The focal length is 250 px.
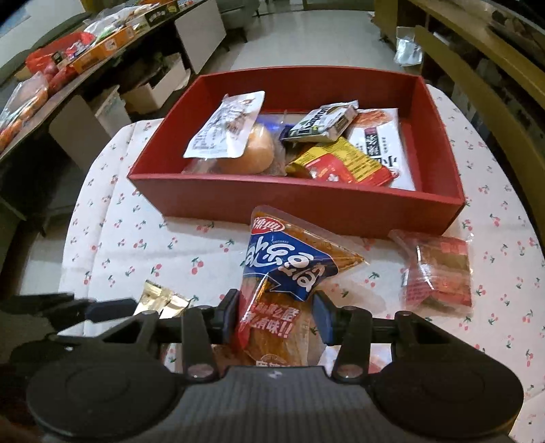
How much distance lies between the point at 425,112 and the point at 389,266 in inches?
6.62

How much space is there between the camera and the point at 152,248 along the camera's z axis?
0.248m

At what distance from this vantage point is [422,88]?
0.209 metres

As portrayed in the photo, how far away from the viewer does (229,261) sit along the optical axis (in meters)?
0.228

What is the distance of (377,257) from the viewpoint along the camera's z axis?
0.206 m

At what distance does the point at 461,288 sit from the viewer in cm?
15.7

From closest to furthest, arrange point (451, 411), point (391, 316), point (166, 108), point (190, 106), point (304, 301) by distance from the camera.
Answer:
point (451, 411) < point (304, 301) < point (391, 316) < point (190, 106) < point (166, 108)

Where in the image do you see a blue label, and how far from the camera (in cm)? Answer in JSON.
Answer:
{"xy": [284, 273], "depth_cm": 12.5}

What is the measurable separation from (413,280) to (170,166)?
26.3cm

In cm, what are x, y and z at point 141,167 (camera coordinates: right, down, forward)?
(-13.1, -6.9, 22.1)

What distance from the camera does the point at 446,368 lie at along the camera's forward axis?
48mm

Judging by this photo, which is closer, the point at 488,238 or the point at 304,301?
the point at 304,301

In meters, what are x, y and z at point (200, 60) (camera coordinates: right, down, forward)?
(-0.321, -0.761, 0.869)

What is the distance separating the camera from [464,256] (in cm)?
16.9

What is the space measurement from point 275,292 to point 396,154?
0.191 m

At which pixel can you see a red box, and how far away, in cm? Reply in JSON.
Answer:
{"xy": [296, 201], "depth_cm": 18.7}

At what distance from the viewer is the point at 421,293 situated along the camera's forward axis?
0.515ft

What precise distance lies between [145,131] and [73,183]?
0.893ft

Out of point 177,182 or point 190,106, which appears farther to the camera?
point 190,106
